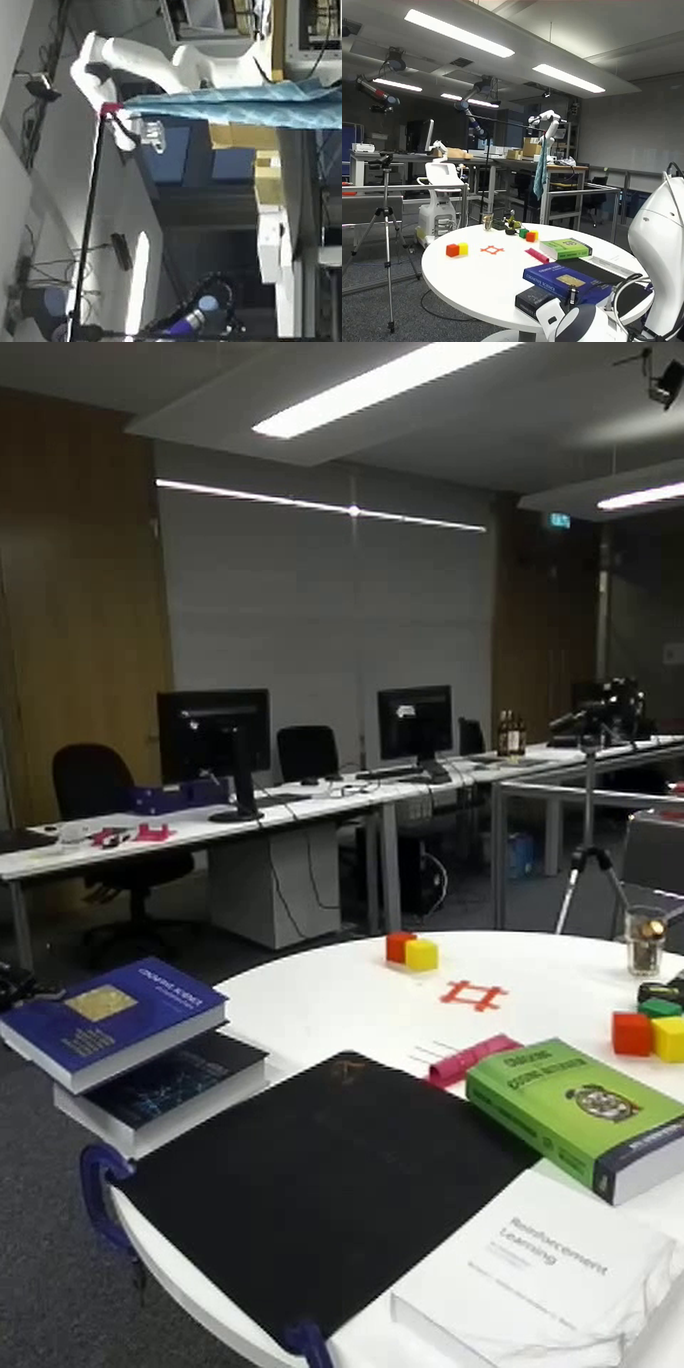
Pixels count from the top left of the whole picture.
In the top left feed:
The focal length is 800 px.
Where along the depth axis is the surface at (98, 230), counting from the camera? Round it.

about 5.0 m

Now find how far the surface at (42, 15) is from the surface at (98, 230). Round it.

about 1.3 m

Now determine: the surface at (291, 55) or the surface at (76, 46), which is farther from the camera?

the surface at (76, 46)

